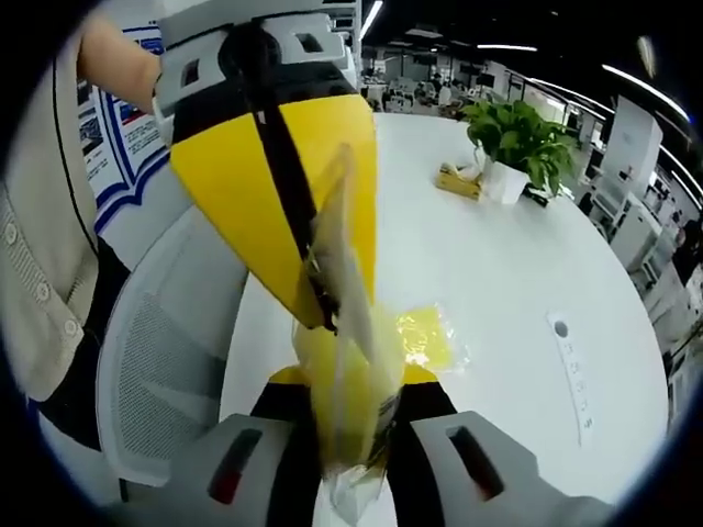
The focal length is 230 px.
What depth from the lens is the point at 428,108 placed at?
4.499m

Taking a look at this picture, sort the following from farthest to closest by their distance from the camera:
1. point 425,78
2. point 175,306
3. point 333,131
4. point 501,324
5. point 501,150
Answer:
1. point 425,78
2. point 501,150
3. point 501,324
4. point 175,306
5. point 333,131

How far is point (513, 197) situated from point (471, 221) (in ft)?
0.692

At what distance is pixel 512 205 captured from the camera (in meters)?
0.586

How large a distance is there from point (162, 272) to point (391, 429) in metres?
0.357

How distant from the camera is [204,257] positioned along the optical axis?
34.0 cm

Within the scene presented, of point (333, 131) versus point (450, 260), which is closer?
point (333, 131)

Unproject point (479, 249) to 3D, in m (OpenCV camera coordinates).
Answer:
(0.276, -0.021, 0.453)

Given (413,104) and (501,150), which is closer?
(501,150)

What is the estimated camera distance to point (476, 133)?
21.46 inches

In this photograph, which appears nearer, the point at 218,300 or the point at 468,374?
the point at 468,374

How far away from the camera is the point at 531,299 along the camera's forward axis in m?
0.355

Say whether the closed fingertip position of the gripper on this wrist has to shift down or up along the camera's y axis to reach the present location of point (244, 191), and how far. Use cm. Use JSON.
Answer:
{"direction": "up", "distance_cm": 7.2}

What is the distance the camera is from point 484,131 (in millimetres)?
497

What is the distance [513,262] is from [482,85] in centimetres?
595.8

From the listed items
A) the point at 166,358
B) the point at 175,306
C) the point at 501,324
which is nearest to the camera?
the point at 166,358

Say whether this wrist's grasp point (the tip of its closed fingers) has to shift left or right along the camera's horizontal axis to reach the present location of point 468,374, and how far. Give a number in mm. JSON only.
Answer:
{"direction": "right", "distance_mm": 156}

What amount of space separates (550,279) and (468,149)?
31.68 inches

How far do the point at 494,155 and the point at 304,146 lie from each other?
0.647 meters

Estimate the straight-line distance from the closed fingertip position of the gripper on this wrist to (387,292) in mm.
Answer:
260

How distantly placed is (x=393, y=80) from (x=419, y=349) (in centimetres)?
593.2

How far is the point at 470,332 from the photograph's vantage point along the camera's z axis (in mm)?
324

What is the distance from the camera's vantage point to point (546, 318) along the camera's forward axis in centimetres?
32.1

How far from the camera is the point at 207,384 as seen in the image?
28.1cm

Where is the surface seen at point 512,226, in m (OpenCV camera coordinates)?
(0.429, -0.088, 0.513)

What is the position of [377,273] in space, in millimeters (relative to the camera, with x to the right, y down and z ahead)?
(44, 26, 413)

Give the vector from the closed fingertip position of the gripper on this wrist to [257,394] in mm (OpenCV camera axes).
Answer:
(-144, 133, 135)
